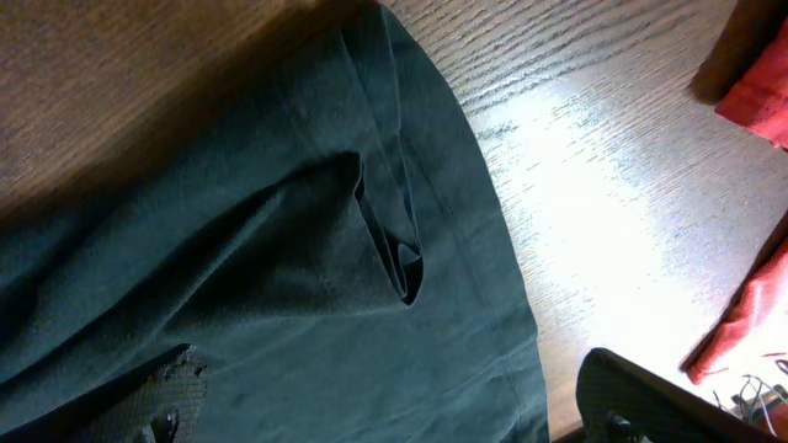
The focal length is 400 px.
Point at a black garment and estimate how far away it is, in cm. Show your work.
Location: (308, 256)
Edges: (33, 224), (504, 224)
Span in the image = 504 - 33 = 471 px
Real span: about 18.4 cm
Depth = focal length * real span / span in the image = 400 * 18.4 / 471 = 15.6 cm
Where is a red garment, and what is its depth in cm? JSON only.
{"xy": [754, 106], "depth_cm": 15.8}
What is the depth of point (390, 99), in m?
0.139
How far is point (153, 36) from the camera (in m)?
0.115
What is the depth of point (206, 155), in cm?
13.5
